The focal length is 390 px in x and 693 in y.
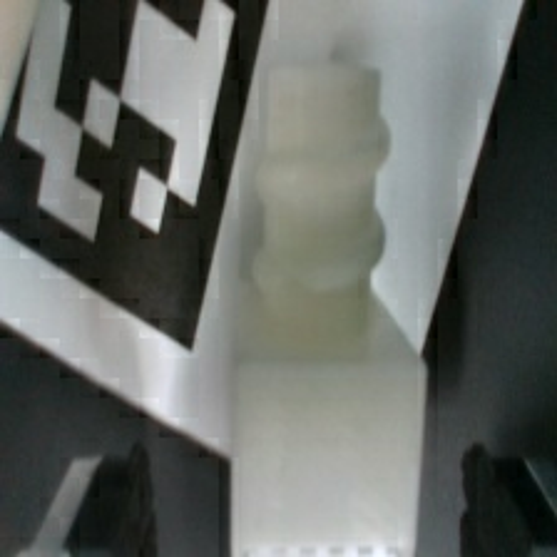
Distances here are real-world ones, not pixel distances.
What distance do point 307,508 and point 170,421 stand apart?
0.135 ft

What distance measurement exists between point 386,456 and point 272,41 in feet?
0.17

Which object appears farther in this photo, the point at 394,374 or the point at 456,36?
the point at 456,36

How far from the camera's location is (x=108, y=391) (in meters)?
0.09

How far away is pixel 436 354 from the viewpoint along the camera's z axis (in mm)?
95

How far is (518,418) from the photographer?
0.10 metres

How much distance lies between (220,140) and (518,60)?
66 mm

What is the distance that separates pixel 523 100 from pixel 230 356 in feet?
0.24

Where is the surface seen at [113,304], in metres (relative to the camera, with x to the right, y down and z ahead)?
(-0.037, 0.004, 0.087)

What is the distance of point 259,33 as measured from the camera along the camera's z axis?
0.269 feet

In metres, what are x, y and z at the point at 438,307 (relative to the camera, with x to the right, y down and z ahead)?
(0.037, 0.004, 0.093)

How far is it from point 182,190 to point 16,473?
55 millimetres

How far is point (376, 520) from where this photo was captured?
6.6 cm

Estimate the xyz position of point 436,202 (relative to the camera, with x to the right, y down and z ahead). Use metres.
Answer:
(0.035, -0.009, 0.090)

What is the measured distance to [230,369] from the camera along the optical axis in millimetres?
91

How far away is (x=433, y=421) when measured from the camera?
0.10 meters

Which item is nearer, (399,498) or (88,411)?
(399,498)

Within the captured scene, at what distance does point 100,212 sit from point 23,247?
0.055 feet

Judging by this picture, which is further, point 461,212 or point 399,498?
point 461,212

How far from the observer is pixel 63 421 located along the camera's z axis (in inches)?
3.55

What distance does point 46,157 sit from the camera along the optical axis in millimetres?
82
